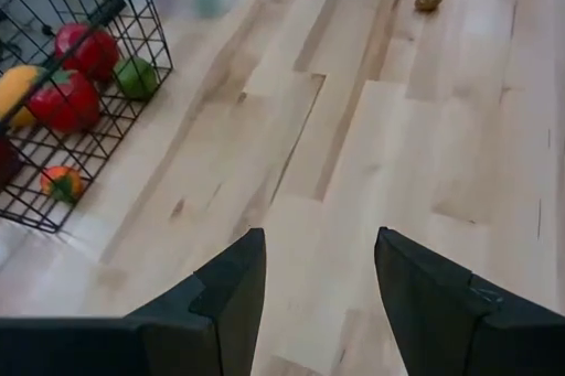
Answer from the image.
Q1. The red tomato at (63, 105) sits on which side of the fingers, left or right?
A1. left

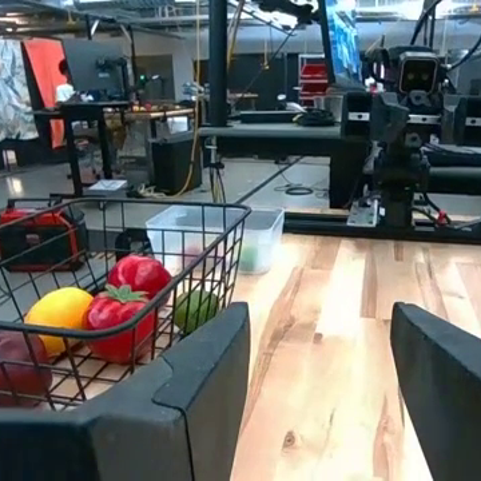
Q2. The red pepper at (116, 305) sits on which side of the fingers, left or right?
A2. left

